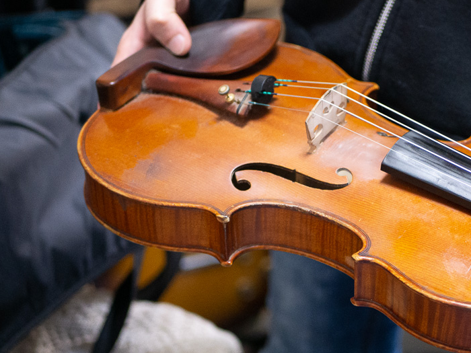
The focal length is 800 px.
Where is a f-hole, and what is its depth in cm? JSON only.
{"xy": [289, 176], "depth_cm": 46.0}
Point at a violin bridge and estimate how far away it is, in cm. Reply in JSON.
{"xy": [326, 115], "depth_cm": 47.0}
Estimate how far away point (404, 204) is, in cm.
43.2
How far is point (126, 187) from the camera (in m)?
0.44
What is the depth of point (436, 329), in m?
0.39
